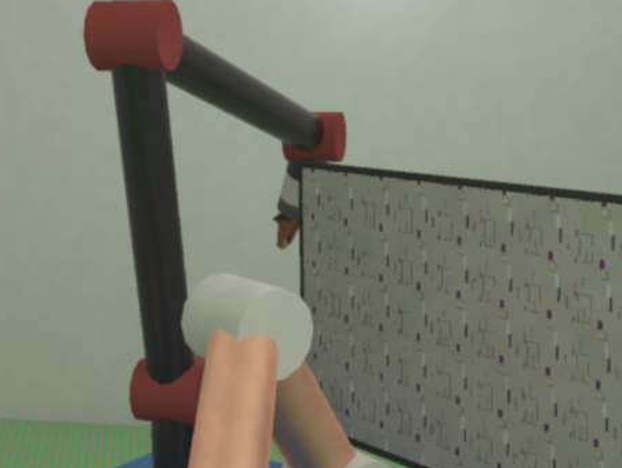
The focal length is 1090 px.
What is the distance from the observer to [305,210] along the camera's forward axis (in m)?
1.489

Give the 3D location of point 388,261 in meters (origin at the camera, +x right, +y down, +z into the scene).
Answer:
(0.097, 0.035, 1.379)

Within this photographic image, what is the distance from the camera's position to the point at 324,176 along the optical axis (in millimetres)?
1450

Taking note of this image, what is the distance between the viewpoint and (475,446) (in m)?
1.306

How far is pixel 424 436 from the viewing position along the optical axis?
1369 millimetres

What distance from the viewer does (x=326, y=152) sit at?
1.722 m

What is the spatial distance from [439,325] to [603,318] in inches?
9.25

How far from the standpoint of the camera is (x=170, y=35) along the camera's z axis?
123.4 centimetres

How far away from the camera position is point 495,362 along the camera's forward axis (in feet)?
4.152

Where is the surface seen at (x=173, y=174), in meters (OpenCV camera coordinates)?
(-0.163, -0.070, 1.290)

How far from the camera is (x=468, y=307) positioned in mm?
1287

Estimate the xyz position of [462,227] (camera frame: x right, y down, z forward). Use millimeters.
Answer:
(177, -8, 1278)

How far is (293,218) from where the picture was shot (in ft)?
5.936

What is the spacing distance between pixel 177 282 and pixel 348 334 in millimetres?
260
